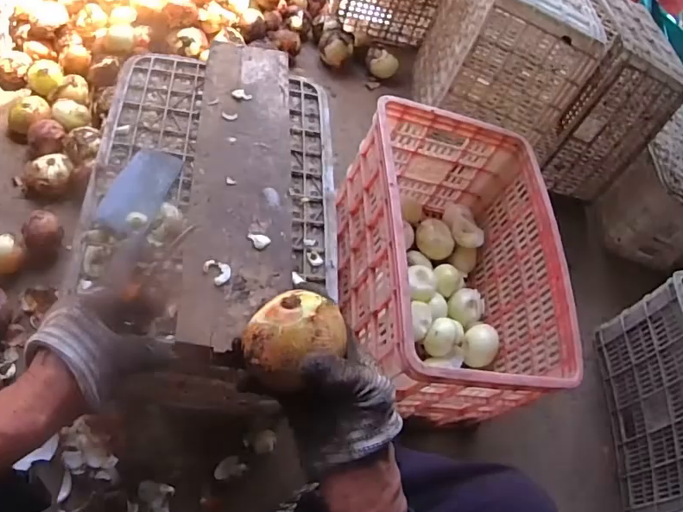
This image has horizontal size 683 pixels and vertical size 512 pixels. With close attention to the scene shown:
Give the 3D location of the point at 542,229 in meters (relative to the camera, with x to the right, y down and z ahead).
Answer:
(0.372, -0.040, 0.920)

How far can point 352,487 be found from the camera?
14.84 inches

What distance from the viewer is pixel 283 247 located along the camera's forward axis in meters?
0.678

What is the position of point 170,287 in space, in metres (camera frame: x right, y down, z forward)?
(-0.199, 0.039, 0.602)

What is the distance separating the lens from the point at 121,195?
631 millimetres

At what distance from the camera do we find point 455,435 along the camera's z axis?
37.47 inches

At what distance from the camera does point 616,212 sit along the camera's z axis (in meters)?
1.365

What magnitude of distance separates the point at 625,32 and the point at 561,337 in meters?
0.674

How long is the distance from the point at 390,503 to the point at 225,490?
0.481m

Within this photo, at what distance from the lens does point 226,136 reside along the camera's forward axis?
28.64 inches

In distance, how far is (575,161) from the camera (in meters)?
1.262

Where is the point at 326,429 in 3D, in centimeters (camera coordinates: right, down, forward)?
(-0.5, 12.2, 36.7)

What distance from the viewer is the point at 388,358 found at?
0.722 meters

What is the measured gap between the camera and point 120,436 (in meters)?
0.729
